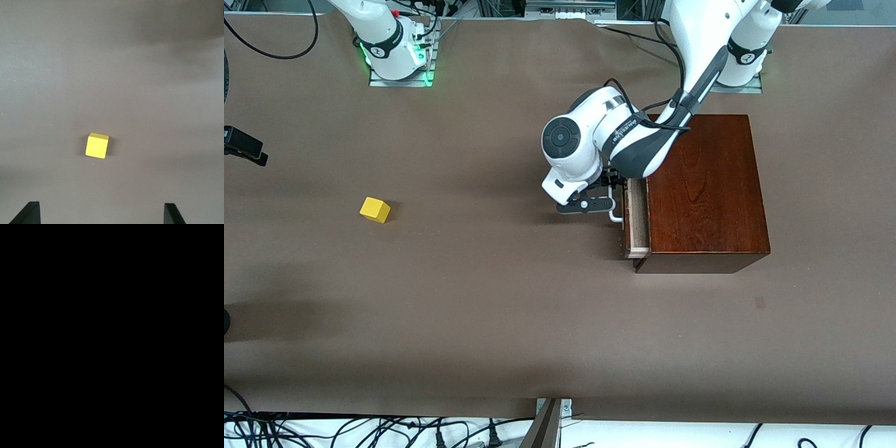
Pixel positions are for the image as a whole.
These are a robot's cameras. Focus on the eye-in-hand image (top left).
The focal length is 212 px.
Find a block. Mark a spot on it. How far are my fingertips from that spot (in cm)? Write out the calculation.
Where the fingertips would meet: pixel (104, 208), depth ≈ 16.4 cm
Block: pixel (97, 146), depth ≈ 52.3 cm
Ahead = object depth − fingertip depth = 52.3 − 16.4 = 35.9 cm
Right of the fingertips ≈ -4.0 cm
Down from the fingertips ≈ -2.2 cm
Straight-line distance = √(ahead² + right² + down²) = √(35.9² + (-4.0)² + (-2.2)²) = 36.2 cm
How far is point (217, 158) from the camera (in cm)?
58.1
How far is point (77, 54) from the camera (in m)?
0.529
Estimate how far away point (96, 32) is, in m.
0.519
